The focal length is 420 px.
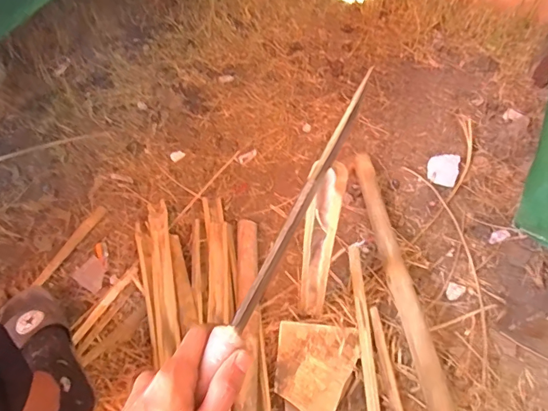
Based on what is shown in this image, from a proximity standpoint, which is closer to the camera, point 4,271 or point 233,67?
point 4,271

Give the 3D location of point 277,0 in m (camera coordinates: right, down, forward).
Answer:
(0.012, -0.614, 1.249)

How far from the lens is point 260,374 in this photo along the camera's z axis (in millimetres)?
681

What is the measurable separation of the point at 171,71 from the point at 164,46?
5.27 inches

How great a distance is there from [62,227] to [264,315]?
44.0 centimetres

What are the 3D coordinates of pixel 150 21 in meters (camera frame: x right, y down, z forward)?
(-0.352, -0.529, 1.211)

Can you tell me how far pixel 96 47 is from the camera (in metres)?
1.133

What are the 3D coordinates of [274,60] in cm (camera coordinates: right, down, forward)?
(0.3, -38.8, 111.6)

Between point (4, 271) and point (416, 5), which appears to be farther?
point (416, 5)

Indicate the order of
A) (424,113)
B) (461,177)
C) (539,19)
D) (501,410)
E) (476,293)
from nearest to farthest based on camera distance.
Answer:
1. (501,410)
2. (476,293)
3. (461,177)
4. (424,113)
5. (539,19)

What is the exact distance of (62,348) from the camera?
651 mm

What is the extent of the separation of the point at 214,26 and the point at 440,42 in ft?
2.049

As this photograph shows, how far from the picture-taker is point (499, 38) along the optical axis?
109.5 centimetres

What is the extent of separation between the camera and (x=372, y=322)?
2.333 feet

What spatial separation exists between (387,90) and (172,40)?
0.603 metres

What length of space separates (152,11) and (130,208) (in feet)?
2.138

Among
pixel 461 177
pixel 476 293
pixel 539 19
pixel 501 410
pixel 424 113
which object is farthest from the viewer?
pixel 539 19

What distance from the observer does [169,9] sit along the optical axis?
121.7 cm

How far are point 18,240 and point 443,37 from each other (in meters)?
1.140

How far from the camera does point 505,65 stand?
1059 mm

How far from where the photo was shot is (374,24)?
1.186m

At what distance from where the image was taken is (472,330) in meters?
0.717

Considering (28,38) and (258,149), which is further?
(28,38)
